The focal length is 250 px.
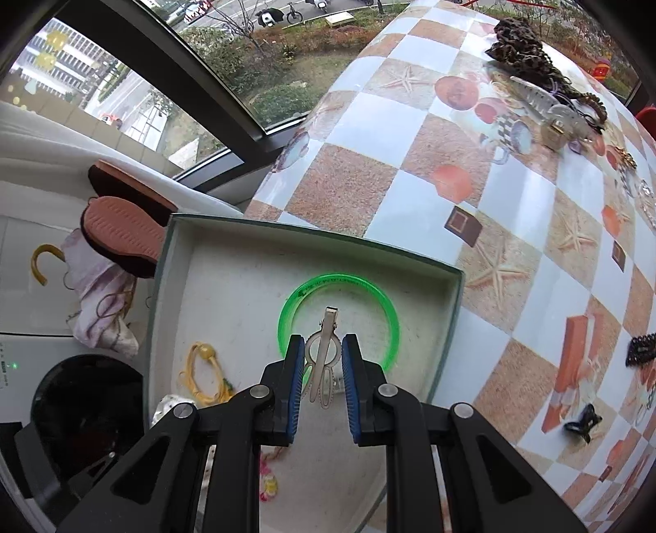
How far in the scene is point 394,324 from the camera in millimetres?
143

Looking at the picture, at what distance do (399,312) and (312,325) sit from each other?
58 millimetres

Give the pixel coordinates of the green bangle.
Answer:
(340, 282)

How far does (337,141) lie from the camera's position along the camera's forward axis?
0.181m

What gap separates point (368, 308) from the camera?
0.159m

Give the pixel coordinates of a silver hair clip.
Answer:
[325,354]

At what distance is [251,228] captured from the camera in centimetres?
16.2

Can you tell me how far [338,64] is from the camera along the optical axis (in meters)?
1.152

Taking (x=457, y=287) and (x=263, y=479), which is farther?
(x=263, y=479)

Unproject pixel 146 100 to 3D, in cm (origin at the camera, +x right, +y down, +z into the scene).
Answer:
(-216.1, -221.3, 192.9)

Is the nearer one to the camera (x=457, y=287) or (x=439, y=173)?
(x=457, y=287)

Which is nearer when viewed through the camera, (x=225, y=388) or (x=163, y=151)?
(x=225, y=388)

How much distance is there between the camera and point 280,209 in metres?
0.188

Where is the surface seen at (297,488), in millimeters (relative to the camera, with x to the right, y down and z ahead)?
(-20, 174, 156)

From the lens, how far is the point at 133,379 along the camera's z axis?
544mm

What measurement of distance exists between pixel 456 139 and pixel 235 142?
1.991 feet

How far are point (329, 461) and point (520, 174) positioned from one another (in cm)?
26.6

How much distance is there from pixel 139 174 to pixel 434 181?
55.2 centimetres

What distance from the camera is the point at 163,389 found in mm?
195

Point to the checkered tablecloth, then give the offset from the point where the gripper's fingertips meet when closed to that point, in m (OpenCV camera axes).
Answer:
(471, 184), offset (0.107, -0.105, 0.021)
